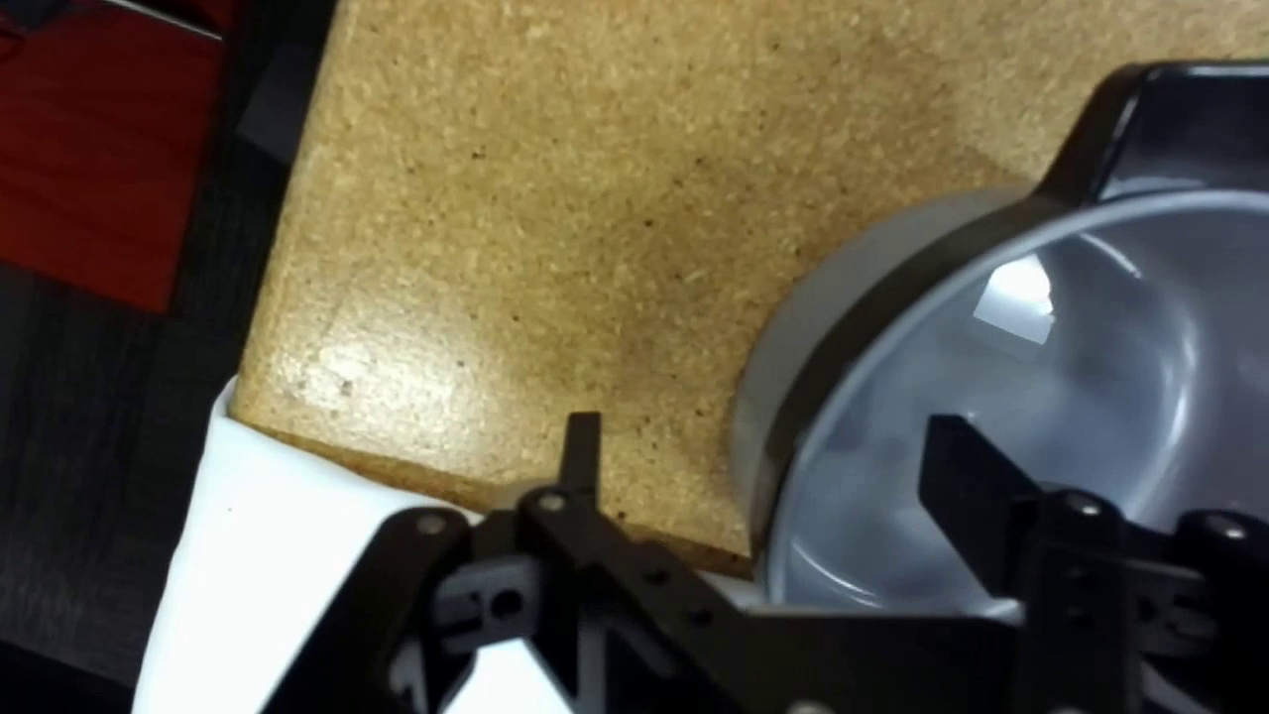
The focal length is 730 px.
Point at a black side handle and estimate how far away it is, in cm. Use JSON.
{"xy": [1170, 135], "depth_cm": 11.0}
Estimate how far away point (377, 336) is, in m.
0.17
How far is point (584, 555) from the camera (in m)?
0.10
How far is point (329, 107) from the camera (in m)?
0.16
